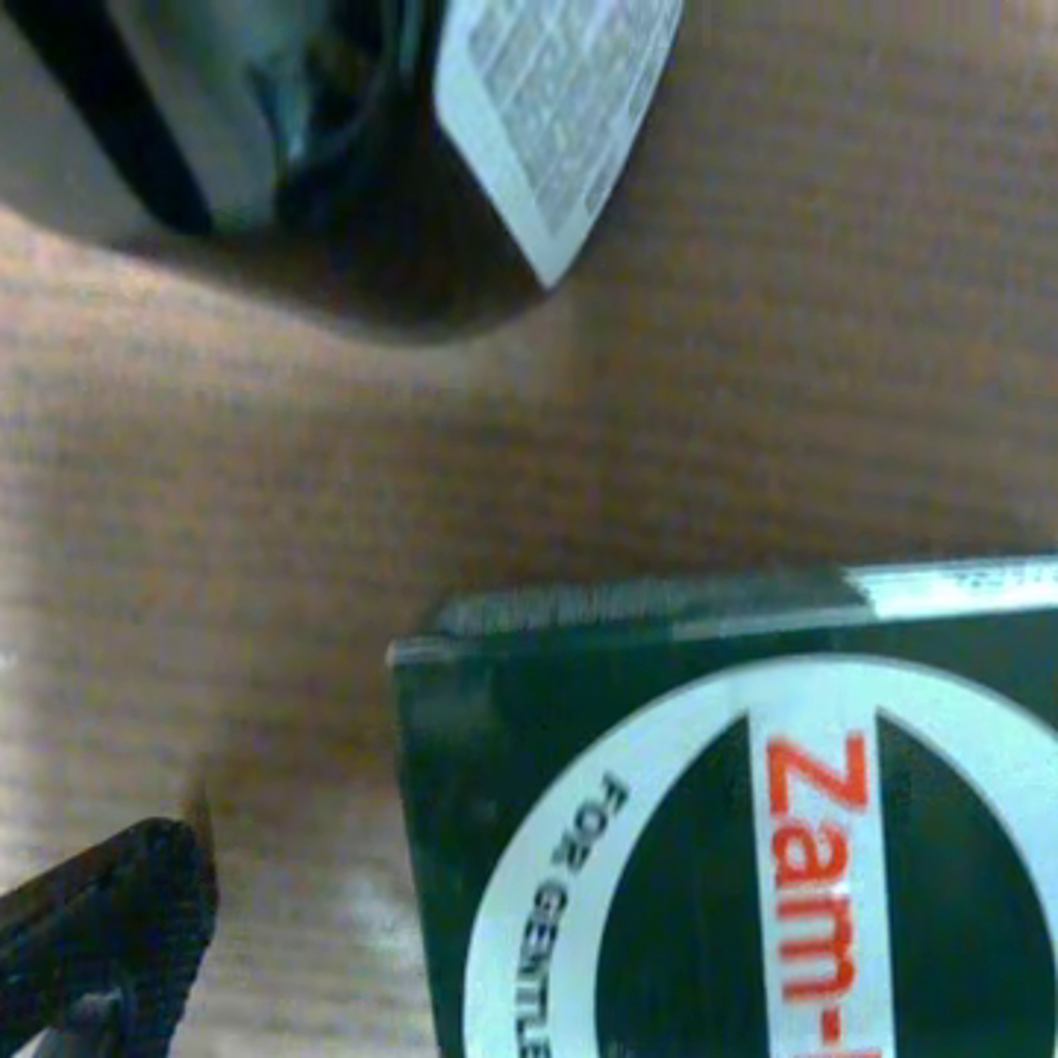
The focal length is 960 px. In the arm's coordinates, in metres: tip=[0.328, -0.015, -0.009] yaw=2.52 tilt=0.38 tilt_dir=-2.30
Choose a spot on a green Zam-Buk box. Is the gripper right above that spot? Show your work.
Green Zam-Buk box: at (800, 792)
Going straight down, the gripper lands at: (627, 869)
Error right in the picture ≈ 0.012 m
Error up in the picture ≈ 0.016 m
Picture right, in the arm's axes = (cos(yaw), sin(yaw)) = (cos(2.52), sin(2.52)) = (-0.813, 0.582)
Picture up, in the arm's axes = (-sin(yaw), cos(yaw)) = (-0.582, -0.813)
Move = error right · picture right + error up · picture up = 0.012 · (-0.813, 0.582) + 0.016 · (-0.582, -0.813) = (-0.019, -0.006) m
New position = tip + move = (0.328, -0.015) + (-0.019, -0.006) = (0.309, -0.021) m
Length of the move = √((-0.019)² + (-0.006)²) = 0.01992 m
Lined up (within 0.02 m)? 0.01992 < 0.02, so yes
